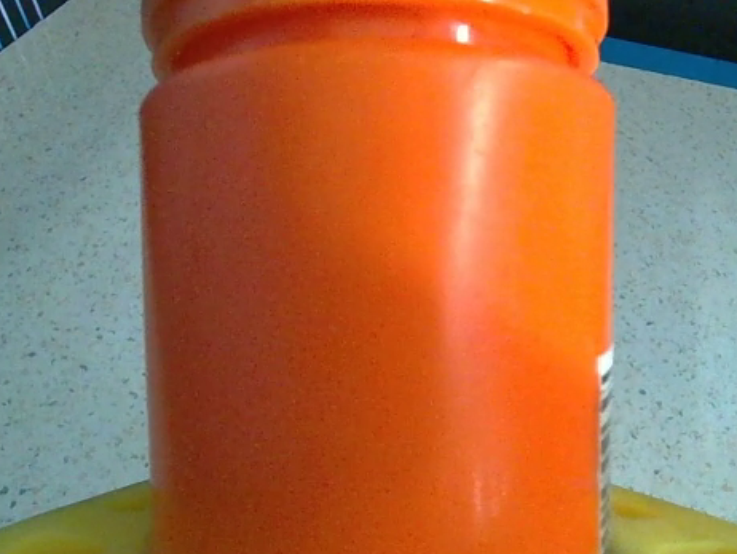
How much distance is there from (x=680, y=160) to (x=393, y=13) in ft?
1.611

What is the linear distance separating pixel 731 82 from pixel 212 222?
25.31 inches

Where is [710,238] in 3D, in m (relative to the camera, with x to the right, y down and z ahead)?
(0.233, -0.026, 0.420)

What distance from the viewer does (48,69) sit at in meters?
0.521

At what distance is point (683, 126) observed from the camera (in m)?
0.501

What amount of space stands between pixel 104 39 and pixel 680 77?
0.521 metres

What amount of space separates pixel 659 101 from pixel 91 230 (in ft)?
1.505

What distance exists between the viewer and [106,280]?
14.98 inches

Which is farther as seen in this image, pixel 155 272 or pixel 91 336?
pixel 91 336

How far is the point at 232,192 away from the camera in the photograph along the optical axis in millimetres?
49

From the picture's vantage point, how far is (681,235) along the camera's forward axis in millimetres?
421

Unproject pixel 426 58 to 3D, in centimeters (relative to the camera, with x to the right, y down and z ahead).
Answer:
(0.4, -1.6, 4.7)

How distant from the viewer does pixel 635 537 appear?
6.6cm

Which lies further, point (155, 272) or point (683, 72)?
point (683, 72)

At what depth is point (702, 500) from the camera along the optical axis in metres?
0.303

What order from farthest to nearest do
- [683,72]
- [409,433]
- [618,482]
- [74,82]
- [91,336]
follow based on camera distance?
[683,72], [74,82], [91,336], [618,482], [409,433]

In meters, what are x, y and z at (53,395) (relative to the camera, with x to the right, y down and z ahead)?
(-0.168, 0.063, 0.329)

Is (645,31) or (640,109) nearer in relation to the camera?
(640,109)

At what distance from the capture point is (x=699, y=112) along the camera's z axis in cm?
51.5

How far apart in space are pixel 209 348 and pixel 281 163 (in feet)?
0.052

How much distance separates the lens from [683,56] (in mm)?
584

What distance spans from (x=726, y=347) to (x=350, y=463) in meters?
0.381

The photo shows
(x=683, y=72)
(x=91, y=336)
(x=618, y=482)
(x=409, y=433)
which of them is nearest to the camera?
(x=409, y=433)
